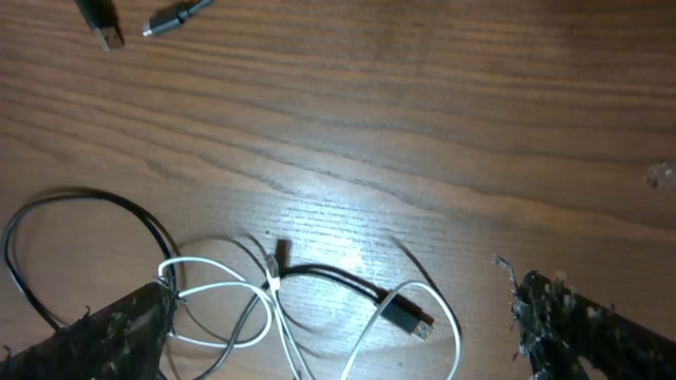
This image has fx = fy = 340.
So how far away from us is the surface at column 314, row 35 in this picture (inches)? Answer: I'd say 7.6 inches.
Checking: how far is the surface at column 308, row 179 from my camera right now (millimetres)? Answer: About 224 millimetres from the camera.
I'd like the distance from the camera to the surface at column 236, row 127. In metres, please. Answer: I'd estimate 0.221 metres.
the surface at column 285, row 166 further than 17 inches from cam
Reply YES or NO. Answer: NO
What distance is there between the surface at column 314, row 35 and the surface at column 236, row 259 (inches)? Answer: Roughly 6.6 inches.
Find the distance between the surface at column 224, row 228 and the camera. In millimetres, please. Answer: 251 millimetres or so.
